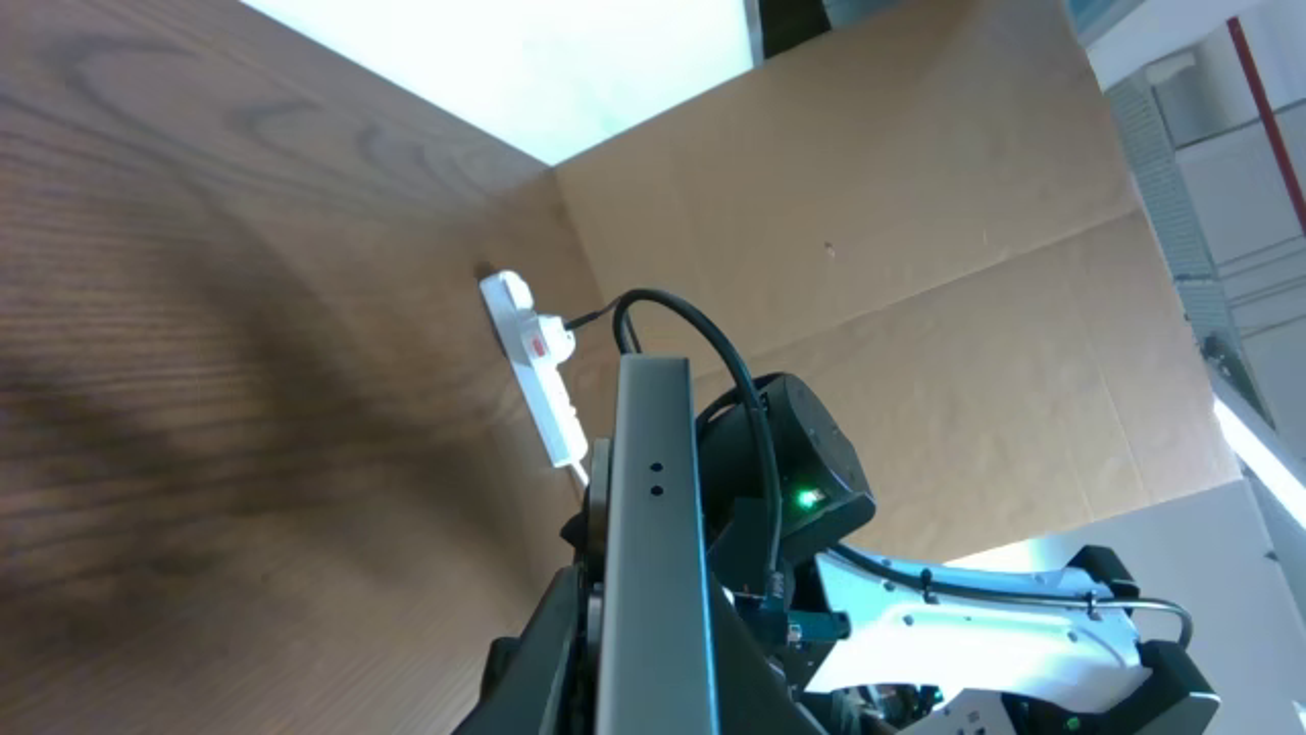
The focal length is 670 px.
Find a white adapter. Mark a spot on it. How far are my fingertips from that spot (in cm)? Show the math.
Where the fingertips would meet: pixel (651, 603), depth ≈ 9.5 cm
White adapter: pixel (537, 339), depth ≈ 66.9 cm
Forward = object depth − fingertip depth = 66.9 − 9.5 = 57.4 cm
Right of the fingertips ≈ -12.0 cm
Down from the fingertips ≈ -6.3 cm
Straight-line distance = √(forward² + right² + down²) = √(57.4² + (-12.0)² + (-6.3)²) = 59.0 cm
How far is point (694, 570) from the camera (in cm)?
8.2
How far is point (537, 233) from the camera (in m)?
0.927
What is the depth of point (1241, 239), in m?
2.621
